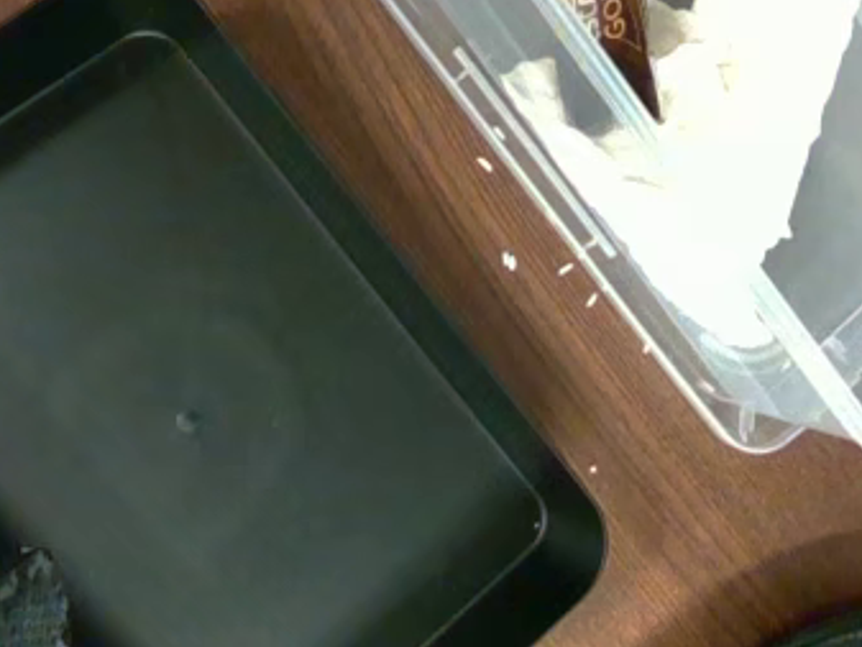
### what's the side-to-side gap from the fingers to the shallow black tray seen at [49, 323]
0.153 metres to the left.

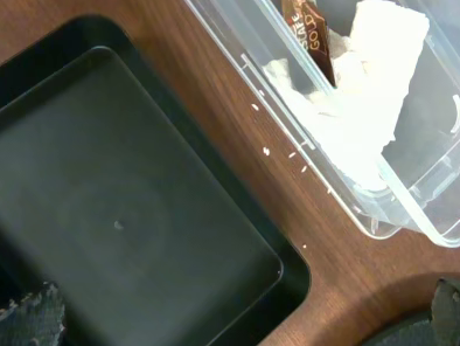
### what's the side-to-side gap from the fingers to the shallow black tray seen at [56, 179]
0.153 metres to the left.

